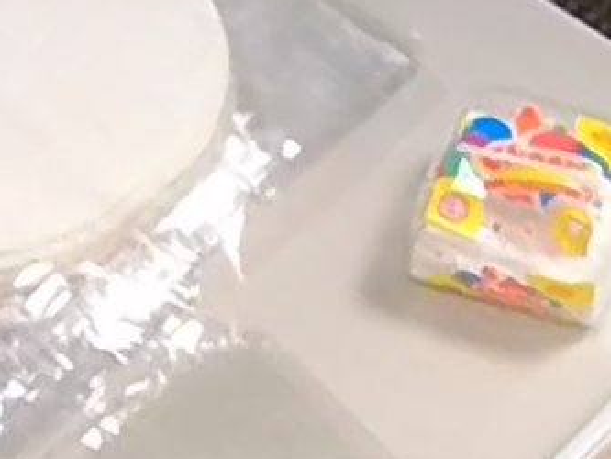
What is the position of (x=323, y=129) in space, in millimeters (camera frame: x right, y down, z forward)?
(12, -58, 782)

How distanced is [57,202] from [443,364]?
220 millimetres

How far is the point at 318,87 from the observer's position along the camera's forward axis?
80.0 cm

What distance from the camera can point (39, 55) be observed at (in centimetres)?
76.7

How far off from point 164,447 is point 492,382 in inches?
6.79

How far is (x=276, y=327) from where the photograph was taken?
72.1 cm

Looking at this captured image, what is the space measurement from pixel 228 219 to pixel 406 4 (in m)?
0.198

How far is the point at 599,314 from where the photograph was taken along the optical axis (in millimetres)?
699

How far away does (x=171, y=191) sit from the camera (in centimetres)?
73.4

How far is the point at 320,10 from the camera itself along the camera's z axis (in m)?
0.838

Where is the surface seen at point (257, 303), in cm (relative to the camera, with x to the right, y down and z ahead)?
(-2.5, 4.1, 72.9)

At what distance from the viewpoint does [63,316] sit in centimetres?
70.6

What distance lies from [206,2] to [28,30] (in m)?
0.100

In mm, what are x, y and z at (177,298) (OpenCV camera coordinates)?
(-68, 38, 731)

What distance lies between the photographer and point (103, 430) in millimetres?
696

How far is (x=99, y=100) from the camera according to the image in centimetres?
75.2

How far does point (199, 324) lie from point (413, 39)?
23.4cm

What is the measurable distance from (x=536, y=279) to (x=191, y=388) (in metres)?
0.190
